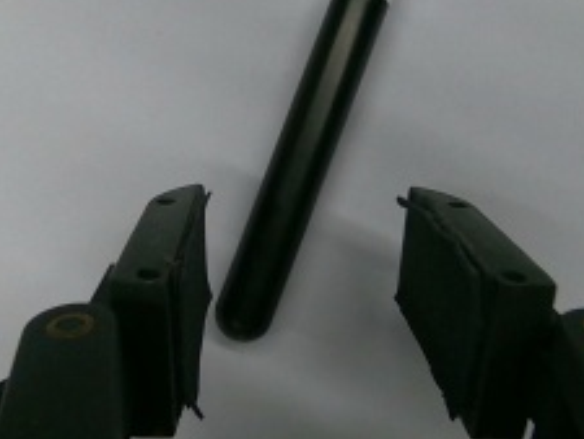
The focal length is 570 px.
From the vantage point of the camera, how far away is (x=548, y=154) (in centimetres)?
12.3

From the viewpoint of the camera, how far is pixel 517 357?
0.241ft

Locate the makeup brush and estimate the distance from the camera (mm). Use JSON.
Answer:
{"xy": [297, 177], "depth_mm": 112}

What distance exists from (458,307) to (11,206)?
0.315 feet

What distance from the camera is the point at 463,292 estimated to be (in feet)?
0.255

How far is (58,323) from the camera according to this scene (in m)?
0.067

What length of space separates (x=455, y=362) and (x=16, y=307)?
0.301 feet

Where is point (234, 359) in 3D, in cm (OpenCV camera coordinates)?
(-1.2, 3.0, 11.9)

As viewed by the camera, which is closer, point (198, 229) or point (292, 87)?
point (198, 229)

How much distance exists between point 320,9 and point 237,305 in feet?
0.221

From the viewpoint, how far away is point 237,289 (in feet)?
0.365

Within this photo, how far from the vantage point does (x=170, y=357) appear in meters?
0.071

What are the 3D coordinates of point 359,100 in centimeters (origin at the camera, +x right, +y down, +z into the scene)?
(1.5, -2.6, 12.4)

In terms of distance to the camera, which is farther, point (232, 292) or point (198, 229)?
point (232, 292)

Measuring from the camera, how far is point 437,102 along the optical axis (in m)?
0.124

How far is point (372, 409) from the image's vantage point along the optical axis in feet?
0.390

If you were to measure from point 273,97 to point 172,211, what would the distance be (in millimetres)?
47

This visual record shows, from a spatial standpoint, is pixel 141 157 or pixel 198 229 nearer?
pixel 198 229
